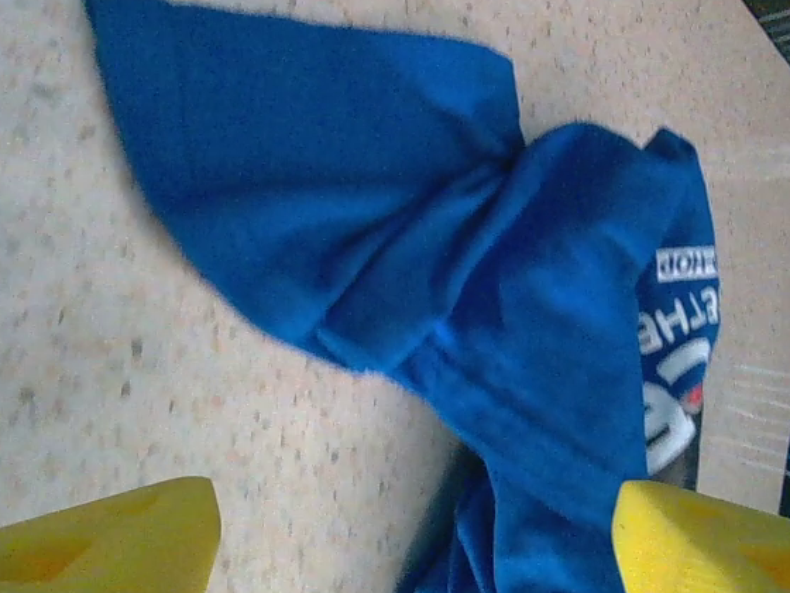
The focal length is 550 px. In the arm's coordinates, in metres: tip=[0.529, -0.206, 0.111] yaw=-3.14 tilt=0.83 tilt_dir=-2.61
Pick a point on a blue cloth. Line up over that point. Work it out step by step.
Blue cloth: pixel (346, 178)
Going straight down, the gripper lands at: (200, 400)
Offset right in the picture ≈ 0.048 m
Offset up in the picture ≈ 0.068 m
Picture right, in the arm's axes = (cos(yaw), sin(yaw)) = (cos(-3.14), sin(-3.14)) = (-1.000, -0.002)
Picture up, in the arm's axes = (-sin(yaw), cos(yaw)) = (0.002, -1.000)
Move = offset right × picture right + offset up × picture up = 0.048 × (-1.000, -0.002) + 0.068 × (0.002, -1.000) = (-0.048, -0.068) m
Target = tip + move = (0.529, -0.206) + (-0.048, -0.068) = (0.481, -0.274) m
Distance to move = √((-0.048)² + (-0.068)²) = 0.083 m
Lined up before moving (within 0.02 m)? 0.083 ≥ 0.02, so no
